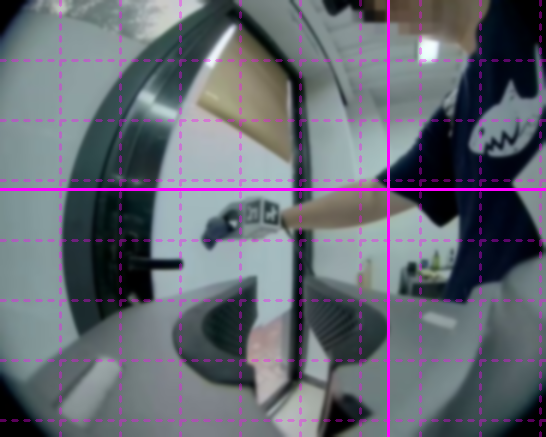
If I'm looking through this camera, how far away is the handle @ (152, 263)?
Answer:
21.7 centimeters
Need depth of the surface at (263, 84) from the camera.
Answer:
58.6 centimeters
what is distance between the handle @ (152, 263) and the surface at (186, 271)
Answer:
14.9 centimeters
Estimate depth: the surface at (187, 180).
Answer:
36.5 centimeters
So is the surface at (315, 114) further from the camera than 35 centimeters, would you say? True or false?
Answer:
true
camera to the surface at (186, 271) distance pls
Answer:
35.2 centimeters
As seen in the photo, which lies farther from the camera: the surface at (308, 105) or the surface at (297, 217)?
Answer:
the surface at (308, 105)
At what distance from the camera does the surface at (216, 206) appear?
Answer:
43.9 centimeters
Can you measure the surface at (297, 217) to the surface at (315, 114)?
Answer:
90.2 centimeters
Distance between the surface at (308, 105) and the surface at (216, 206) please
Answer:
100.2 centimeters
